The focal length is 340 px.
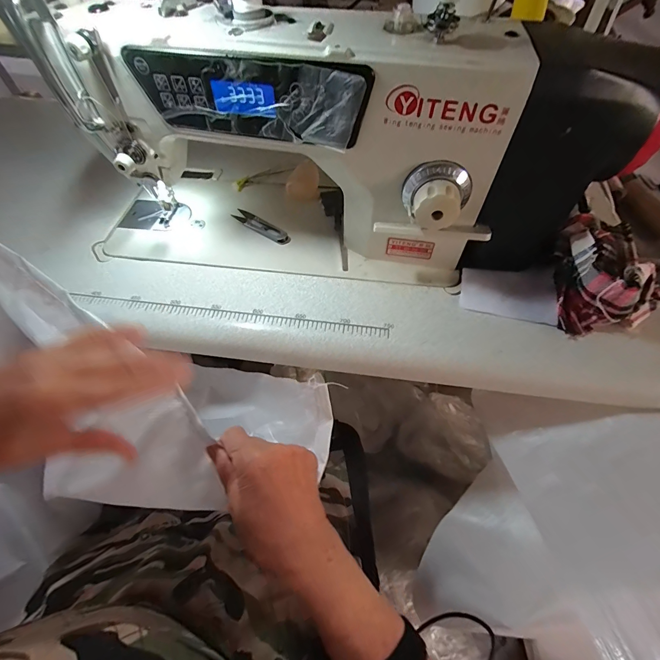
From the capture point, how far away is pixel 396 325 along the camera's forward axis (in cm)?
37.6

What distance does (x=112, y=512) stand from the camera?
453mm

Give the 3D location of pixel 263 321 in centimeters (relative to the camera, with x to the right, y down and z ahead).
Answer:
(-7.6, -1.0, 38.5)

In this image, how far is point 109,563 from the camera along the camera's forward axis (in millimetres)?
338

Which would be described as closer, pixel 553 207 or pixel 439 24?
pixel 439 24

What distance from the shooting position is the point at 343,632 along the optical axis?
0.230m

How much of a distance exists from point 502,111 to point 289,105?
175 millimetres

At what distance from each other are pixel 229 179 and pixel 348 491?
0.500 m

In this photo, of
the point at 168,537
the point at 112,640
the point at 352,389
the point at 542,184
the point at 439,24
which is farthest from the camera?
the point at 352,389

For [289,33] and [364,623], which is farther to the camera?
[289,33]

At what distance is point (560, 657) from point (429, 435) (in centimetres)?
51.8

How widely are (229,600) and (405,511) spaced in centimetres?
60.0

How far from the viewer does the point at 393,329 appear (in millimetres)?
373

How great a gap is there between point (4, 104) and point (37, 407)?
3.026 feet

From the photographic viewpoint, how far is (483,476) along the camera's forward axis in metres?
0.515

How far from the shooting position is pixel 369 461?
2.928 feet

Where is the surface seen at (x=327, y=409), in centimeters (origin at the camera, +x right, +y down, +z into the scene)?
(-0.2, 7.8, 33.2)

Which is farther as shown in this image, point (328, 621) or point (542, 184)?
point (542, 184)

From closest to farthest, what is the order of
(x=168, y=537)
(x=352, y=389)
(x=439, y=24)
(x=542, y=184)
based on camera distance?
(x=439, y=24) < (x=542, y=184) < (x=168, y=537) < (x=352, y=389)

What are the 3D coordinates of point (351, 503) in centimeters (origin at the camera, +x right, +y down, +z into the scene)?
(3.0, 23.7, 46.4)

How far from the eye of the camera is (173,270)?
429 mm

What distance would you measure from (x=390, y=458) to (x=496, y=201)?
71.4 cm

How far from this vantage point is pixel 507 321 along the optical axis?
37.4cm
